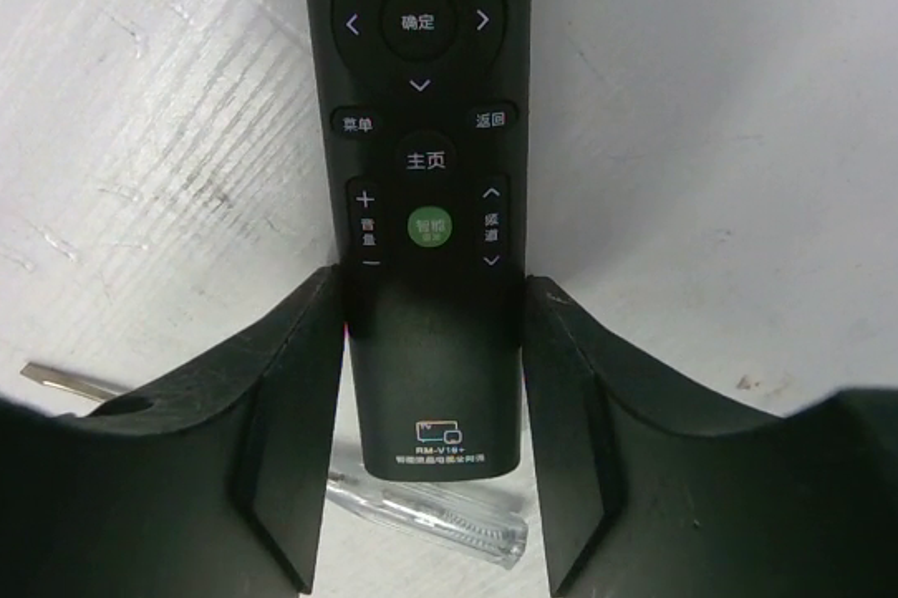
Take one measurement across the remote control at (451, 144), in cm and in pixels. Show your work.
True size ≈ 3.8 cm
Endpoints: (325, 144), (526, 144)
Apparent size = 526 - 325 = 201 px
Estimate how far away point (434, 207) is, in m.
0.125
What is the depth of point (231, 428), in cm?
6.7
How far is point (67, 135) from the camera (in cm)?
13.3
